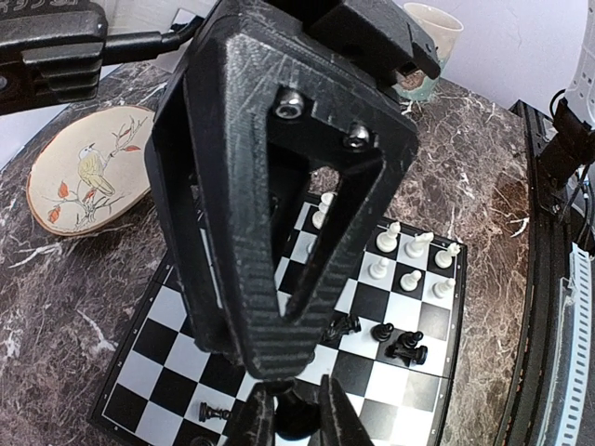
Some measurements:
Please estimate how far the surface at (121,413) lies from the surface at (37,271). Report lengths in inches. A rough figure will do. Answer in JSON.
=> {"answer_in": 7}
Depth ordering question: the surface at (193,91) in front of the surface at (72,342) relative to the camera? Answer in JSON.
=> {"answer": true}
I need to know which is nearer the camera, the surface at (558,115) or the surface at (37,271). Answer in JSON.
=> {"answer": "surface at (37,271)"}
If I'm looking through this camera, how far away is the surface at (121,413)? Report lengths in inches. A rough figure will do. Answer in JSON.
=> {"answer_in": 8}
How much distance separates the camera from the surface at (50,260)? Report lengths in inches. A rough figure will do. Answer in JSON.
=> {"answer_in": 11}
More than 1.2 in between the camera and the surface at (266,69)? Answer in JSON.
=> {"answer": true}
